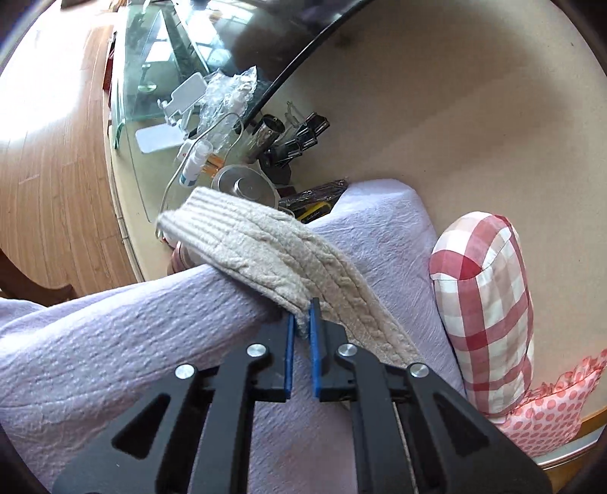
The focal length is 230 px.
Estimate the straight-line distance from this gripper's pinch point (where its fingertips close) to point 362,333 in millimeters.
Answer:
57

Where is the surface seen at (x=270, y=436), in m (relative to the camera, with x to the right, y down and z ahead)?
(-0.017, 0.101, 0.095)

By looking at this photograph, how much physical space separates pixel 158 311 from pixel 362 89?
19.74 inches

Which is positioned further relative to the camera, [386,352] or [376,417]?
[386,352]

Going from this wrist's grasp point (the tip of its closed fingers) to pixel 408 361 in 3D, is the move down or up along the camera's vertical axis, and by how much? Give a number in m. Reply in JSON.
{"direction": "down", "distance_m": 0.064}

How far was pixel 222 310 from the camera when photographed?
0.336ft

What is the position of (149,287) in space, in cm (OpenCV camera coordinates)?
(-7.0, 1.8, 9.0)

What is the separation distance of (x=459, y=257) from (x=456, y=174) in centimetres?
20.7

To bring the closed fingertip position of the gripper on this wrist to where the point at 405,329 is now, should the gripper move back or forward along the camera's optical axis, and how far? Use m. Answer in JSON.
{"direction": "forward", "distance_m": 0.072}

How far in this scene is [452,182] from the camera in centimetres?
36.4

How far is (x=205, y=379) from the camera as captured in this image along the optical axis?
6.6 cm

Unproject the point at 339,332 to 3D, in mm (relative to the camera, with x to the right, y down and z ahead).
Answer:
(16, 36, 93)

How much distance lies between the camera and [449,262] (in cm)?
25.7

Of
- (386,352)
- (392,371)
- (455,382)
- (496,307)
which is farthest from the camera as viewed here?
(455,382)

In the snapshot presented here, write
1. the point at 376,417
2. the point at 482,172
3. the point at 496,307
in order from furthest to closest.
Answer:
the point at 482,172 > the point at 496,307 > the point at 376,417

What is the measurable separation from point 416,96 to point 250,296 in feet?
1.50

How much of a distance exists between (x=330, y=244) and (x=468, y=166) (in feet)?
1.24

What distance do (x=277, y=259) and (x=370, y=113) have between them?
0.43 metres

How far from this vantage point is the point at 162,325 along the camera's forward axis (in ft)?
0.28

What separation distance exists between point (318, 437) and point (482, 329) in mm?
259

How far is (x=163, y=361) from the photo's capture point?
7.7cm

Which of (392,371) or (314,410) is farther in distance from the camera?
(314,410)

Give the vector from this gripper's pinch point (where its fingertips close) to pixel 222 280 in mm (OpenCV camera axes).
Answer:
(-39, -19, -22)

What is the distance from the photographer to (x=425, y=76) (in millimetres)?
307

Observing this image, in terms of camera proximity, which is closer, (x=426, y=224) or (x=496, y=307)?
(x=496, y=307)

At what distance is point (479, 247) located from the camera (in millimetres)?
231

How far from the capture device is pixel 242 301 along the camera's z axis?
110 mm
